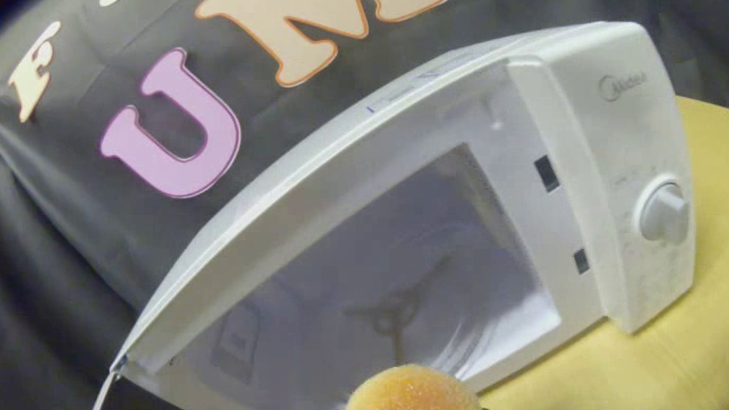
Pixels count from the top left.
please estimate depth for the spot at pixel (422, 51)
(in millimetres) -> Its depth is about 526 mm.
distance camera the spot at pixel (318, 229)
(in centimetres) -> 16.4 cm.
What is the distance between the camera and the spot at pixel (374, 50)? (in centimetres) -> Estimated at 52.3 cm.
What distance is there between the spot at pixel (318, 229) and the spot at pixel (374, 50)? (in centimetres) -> Straight line: 48.2 cm.
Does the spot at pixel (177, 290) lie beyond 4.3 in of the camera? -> yes
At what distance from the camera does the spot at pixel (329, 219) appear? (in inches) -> That's 6.4 in.
